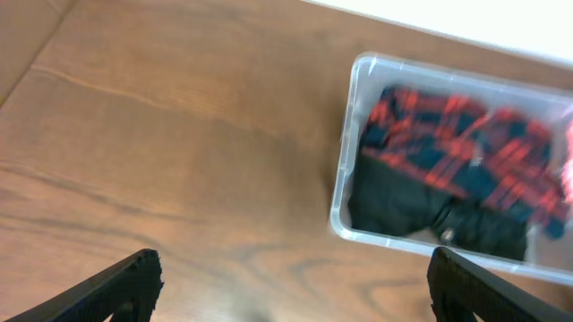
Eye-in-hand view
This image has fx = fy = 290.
Estimate how far the container near x=380, y=71 sits to the left or right of the gripper tips. Round it. Right 0.15 m.
In the left-right direction, how far is the plaid shirt near x=476, y=153 from the fingers? Round it. Right 0.28 m.
After going 0.3 m forward, am I still short of the container near x=380, y=71? Return a boolean. True
Measured only along the gripper's pointing direction, how far away from the fingertips is the plaid shirt near x=476, y=153? Round it. 0.32 m.
